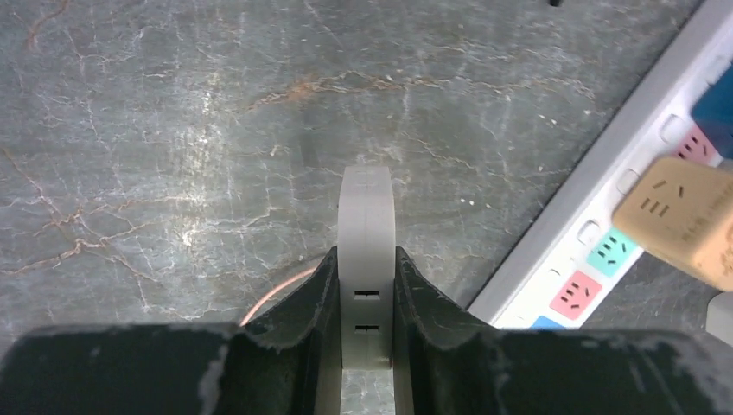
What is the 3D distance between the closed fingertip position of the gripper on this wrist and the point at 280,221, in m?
0.10

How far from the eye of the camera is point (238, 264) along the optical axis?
236 millimetres

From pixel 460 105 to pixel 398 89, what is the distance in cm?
4.1

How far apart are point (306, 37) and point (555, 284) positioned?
9.06 inches

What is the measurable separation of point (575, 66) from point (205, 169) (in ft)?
0.78

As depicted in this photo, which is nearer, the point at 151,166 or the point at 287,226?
the point at 151,166

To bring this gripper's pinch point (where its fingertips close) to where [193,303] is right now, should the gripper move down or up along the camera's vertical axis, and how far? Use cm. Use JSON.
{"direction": "down", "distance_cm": 4.2}

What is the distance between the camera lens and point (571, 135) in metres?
0.26

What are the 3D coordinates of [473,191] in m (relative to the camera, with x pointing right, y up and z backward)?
(0.069, 0.012, -0.257)

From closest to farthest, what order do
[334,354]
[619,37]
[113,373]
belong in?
[113,373], [334,354], [619,37]

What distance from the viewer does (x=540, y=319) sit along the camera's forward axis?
0.27 meters

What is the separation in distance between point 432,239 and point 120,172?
194mm

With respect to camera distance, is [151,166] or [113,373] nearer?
[113,373]

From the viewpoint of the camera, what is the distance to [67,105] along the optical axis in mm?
184

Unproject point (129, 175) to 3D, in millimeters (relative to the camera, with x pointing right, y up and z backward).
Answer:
(-133, 18, -202)

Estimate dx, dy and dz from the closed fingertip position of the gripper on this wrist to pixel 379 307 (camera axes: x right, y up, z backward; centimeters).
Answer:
(0.4, -1.1, 3.8)

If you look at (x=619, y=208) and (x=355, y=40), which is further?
(x=619, y=208)

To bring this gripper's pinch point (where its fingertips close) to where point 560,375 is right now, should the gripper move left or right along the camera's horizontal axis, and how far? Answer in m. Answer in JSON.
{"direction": "right", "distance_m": 0.018}

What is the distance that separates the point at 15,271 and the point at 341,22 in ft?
0.74

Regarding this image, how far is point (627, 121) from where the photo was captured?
0.812ft

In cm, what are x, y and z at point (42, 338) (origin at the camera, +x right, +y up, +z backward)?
(-3.0, -1.2, -3.4)

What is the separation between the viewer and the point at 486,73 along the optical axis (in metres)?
0.23

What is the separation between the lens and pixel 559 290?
268 mm

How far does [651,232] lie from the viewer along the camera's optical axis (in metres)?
0.22

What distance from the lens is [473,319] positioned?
0.266 feet

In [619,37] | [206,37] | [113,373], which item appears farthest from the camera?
[619,37]

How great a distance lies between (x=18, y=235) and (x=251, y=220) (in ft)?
0.40
